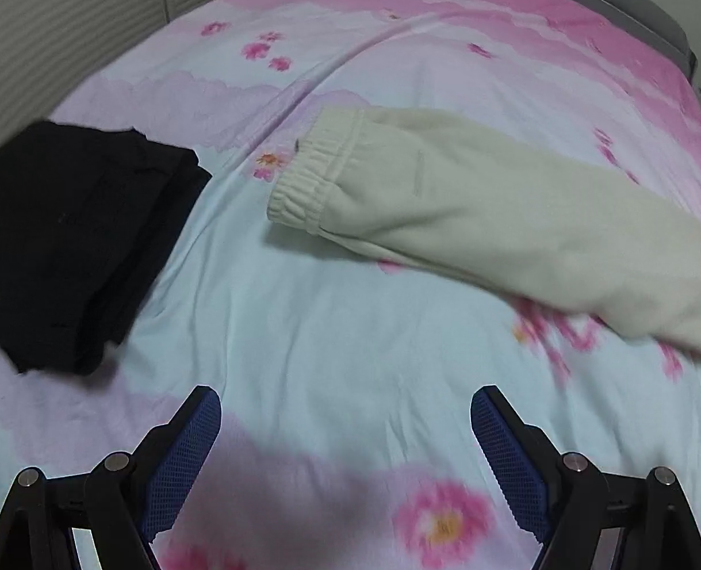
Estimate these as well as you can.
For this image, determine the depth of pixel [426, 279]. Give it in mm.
272

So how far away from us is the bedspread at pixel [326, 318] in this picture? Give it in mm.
264

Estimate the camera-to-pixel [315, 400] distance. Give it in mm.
240

